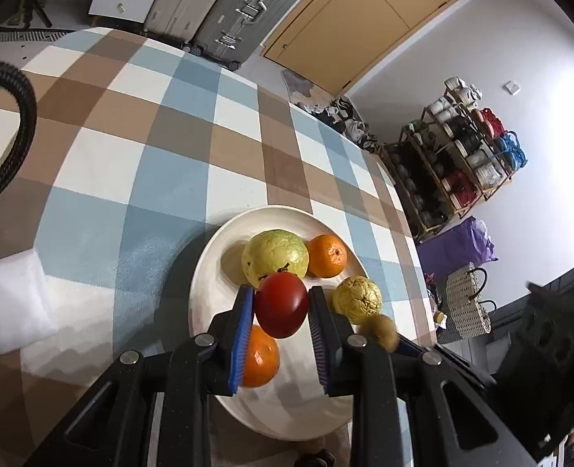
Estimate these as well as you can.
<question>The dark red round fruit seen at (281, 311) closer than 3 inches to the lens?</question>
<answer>no</answer>
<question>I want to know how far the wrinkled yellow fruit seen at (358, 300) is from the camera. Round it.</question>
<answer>The camera is 8 inches from the wrinkled yellow fruit seen at (358, 300).</answer>
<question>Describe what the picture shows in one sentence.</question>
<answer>A black gripper holds a shiny red round item above a white plate of yellow-green and orange produce on a checked table, with suitcases and a shoe rack in the background.</answer>
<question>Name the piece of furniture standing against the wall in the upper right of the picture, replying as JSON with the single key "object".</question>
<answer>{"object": "shoe rack"}</answer>
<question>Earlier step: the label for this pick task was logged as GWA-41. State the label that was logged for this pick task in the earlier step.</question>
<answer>GWA-41</answer>
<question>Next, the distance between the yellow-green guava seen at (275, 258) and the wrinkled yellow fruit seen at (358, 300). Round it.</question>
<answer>Close to 4 inches.</answer>
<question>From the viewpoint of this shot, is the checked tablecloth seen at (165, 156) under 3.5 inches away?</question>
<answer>no</answer>
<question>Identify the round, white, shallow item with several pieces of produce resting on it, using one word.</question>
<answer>Plate</answer>
